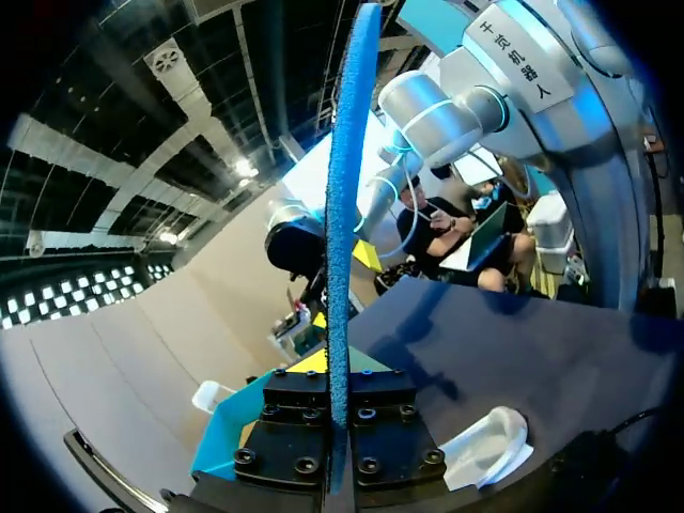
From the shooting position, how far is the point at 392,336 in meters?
0.699

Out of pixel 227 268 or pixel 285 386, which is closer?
pixel 285 386

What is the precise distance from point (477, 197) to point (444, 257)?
0.958 metres

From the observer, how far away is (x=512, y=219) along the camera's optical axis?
1.887m

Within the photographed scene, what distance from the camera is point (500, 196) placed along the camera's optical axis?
1.818 m

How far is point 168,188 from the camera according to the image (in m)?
3.979

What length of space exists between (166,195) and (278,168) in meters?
3.419

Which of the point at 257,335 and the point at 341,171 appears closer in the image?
the point at 341,171

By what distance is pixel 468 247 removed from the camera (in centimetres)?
118.3

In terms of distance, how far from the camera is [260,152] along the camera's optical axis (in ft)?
18.554

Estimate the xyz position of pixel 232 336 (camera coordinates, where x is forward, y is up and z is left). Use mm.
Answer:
(2387, -891, 1286)

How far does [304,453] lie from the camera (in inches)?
1.90

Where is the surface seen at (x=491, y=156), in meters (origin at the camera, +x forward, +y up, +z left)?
(1.784, 1.095, -1.574)

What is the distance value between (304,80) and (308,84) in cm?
25.0

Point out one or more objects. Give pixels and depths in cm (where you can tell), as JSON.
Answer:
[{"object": "shoe", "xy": [487, 444]}, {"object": "dark table", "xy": [534, 353]}, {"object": "insole", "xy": [342, 214], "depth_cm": 6.1}]

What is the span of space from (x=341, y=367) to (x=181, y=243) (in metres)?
8.024

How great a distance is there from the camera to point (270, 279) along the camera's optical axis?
2.368 meters

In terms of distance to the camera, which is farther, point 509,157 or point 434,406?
point 509,157
